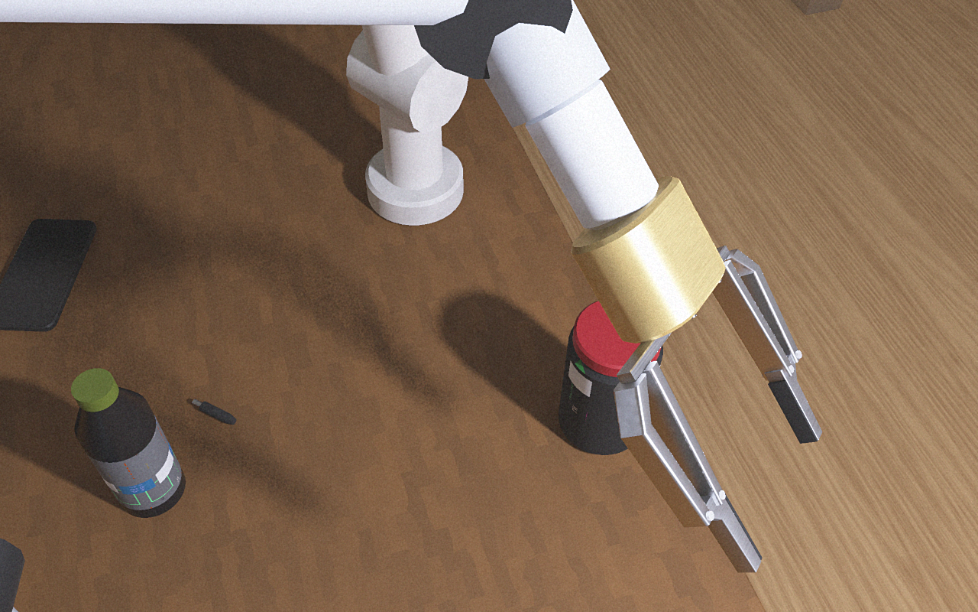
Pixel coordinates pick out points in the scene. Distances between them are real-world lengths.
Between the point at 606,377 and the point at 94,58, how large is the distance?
0.836 metres

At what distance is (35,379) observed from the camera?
864 mm

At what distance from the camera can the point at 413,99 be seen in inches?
33.66

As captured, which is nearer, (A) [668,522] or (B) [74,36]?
(A) [668,522]

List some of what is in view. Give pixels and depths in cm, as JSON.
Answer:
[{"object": "phone", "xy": [43, 273], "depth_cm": 93.5}, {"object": "plug", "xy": [215, 411], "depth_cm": 83.2}]

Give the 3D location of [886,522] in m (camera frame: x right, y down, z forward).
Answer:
(0.643, 0.349, 1.477)

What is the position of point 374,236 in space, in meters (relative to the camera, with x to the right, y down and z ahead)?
(-0.123, -0.075, 0.984)

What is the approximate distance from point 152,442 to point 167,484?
0.196ft

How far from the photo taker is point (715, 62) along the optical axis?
223.4 centimetres

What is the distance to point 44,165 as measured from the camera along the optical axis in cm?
104.7

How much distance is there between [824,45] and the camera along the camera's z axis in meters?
2.283

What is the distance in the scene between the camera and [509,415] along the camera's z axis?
845 mm

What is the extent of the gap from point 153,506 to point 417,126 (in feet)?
1.375

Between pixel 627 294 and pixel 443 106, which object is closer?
pixel 627 294

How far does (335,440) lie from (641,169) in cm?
48.0

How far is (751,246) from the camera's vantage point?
1852 mm

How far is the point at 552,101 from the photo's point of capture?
417 millimetres

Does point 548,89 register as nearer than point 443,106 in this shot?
Yes
